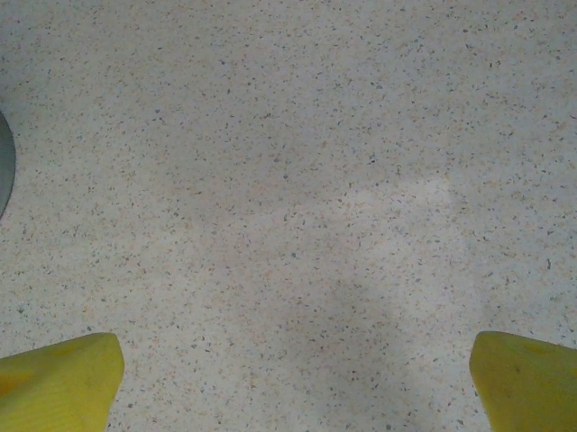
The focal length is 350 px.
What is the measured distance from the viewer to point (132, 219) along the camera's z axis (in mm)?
318

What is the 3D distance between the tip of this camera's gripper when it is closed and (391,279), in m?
0.197

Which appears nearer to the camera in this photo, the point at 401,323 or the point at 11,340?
the point at 401,323

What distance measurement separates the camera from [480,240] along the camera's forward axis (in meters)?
0.270

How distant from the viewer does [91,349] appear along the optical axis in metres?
0.080

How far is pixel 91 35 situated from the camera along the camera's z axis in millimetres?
368

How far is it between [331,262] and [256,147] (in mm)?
121

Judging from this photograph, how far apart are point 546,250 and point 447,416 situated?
142 mm

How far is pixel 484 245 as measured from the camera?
0.882ft

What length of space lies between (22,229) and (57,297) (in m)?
0.078

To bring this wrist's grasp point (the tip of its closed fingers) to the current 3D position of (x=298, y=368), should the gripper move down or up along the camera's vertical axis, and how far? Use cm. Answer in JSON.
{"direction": "down", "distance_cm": 8.0}

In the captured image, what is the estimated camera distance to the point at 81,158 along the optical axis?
339mm

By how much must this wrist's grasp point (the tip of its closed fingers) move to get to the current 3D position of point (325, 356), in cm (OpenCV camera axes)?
(2.6, 7.1, 17.7)

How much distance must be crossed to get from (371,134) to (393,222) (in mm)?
78

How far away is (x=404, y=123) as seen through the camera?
298 millimetres

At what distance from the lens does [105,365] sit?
3.37 inches

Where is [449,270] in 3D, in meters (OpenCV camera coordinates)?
(0.122, 0.039, 0.269)

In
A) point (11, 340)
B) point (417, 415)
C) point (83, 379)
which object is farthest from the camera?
point (11, 340)

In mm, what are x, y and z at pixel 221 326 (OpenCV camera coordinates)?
(-56, 87, 286)

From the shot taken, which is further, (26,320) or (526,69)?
(26,320)

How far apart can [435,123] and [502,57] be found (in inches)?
3.25

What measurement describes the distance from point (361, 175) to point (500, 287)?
0.135 meters

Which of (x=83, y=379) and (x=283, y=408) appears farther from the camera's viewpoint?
(x=283, y=408)

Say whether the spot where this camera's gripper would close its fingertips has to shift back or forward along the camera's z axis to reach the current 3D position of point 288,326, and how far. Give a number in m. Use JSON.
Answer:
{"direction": "forward", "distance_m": 0.185}

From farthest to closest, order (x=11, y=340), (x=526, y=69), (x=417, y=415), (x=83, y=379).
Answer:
(x=11, y=340) → (x=526, y=69) → (x=417, y=415) → (x=83, y=379)

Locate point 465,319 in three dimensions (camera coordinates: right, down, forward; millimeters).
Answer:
(131, 75, 260)

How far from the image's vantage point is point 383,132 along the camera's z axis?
299 mm
